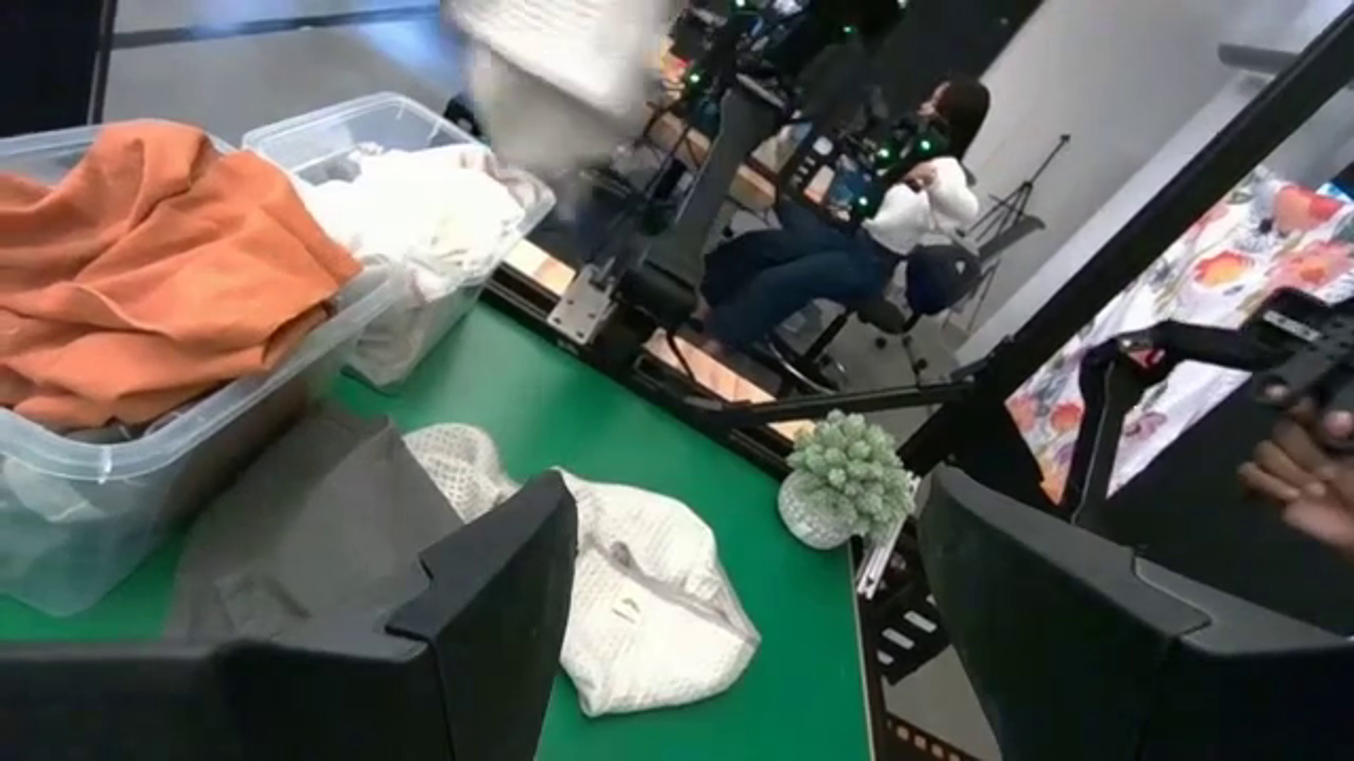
Is the grey cloth at (331, 514)'s pixel x-coordinate greater than half the image width?
no
Suppose a half-photo thumbnail must include the grey cloth at (331, 514). Which half, right or left, should it show?
left
